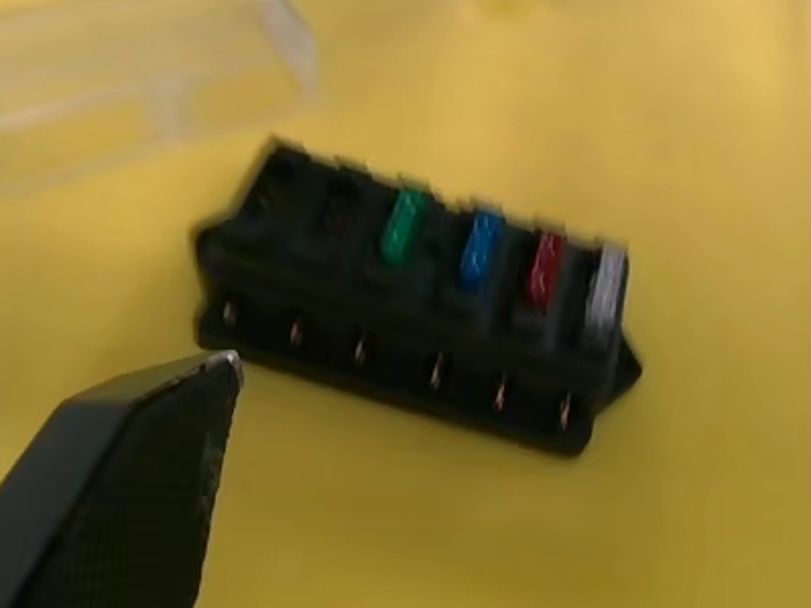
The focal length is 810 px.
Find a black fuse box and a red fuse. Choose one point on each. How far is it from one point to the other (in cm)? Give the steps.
Black fuse box: at (464, 316), depth ≈ 16.0 cm
Red fuse: at (541, 281), depth ≈ 16.5 cm
Gap across the image ≈ 1.7 cm
Depth gap = 16.5 − 16.0 = 0.5 cm
Distance = √(gap across the image² + depth gap²) = √(1.7² + 0.5²) = 1.8 cm
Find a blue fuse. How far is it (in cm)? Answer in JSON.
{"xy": [486, 224], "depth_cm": 17.0}
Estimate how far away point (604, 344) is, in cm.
16.2
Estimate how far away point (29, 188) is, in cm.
19.3
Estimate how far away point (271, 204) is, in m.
0.168
